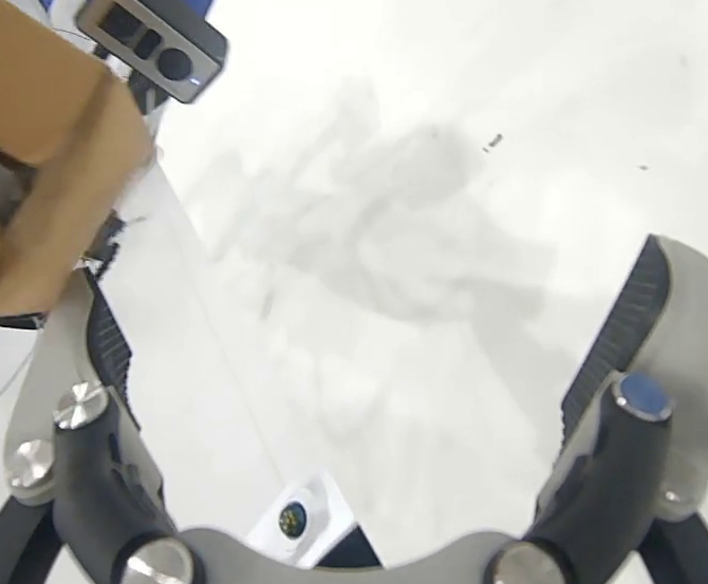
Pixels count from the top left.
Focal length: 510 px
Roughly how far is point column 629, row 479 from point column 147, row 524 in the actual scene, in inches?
2.4
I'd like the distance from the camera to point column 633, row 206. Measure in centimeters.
21.4
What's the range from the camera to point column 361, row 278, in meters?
0.319
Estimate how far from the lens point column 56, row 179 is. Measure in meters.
0.114
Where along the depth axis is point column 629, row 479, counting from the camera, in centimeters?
6.6
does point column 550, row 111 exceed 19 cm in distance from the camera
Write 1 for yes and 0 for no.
1
